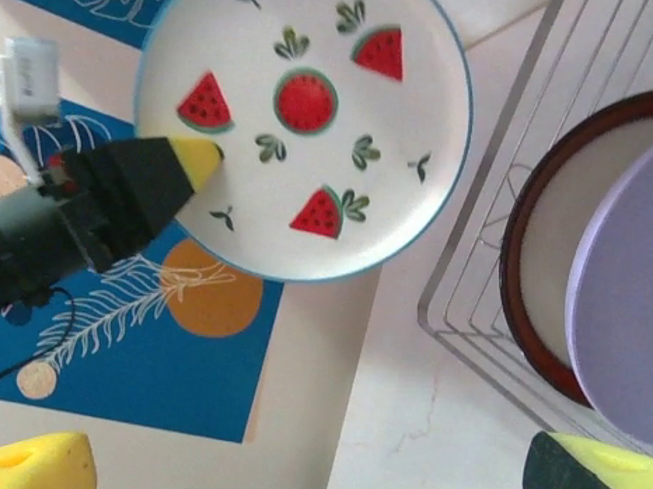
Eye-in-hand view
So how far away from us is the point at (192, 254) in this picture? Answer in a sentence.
The distance between the lens and the point at (192, 254) is 81.2 centimetres.
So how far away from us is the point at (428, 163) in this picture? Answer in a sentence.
The distance between the lens and the point at (428, 163) is 35.6 centimetres.
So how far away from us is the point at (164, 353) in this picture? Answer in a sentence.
The distance between the lens and the point at (164, 353) is 78.7 centimetres.
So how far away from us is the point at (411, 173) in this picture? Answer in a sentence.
The distance between the lens and the point at (411, 173) is 35.8 centimetres.
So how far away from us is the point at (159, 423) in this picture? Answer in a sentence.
The distance between the lens and the point at (159, 423) is 77.8 centimetres.
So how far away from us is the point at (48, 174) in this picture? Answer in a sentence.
The distance between the lens and the point at (48, 174) is 27.4 centimetres.
